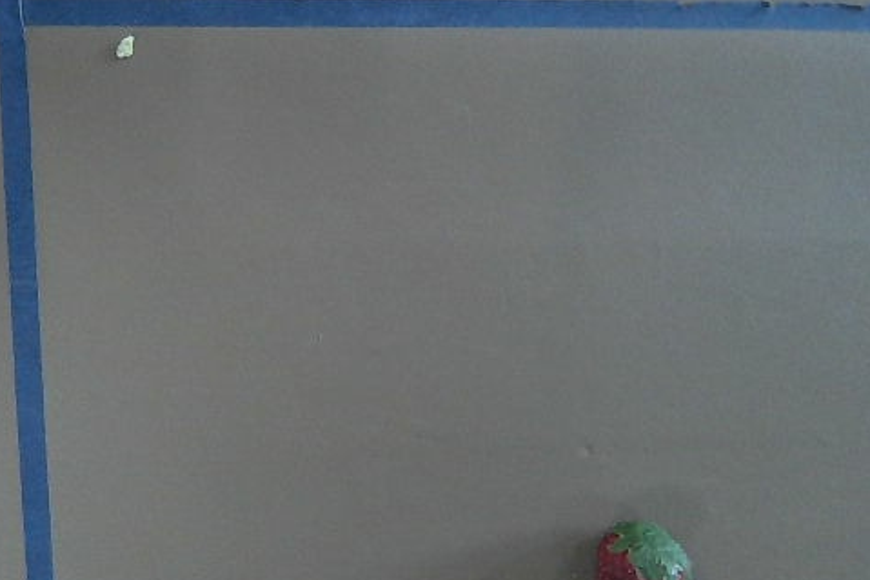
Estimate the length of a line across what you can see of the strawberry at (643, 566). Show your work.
Actual span ≈ 3.2 cm
Edges: (598, 566), (691, 566)
Apparent span = 691 − 598 = 93 px
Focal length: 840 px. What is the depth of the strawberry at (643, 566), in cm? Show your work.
Depth = focal length × actual span / apparent span = 840 × 3.2 / 93 = 28.9 cm
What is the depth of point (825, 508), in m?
0.328
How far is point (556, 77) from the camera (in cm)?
29.9
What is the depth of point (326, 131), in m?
0.296
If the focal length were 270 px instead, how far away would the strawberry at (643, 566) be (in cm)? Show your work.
Depth = focal length × actual span / apparent span = 270 × 3.2 / 93 = 9.3 cm
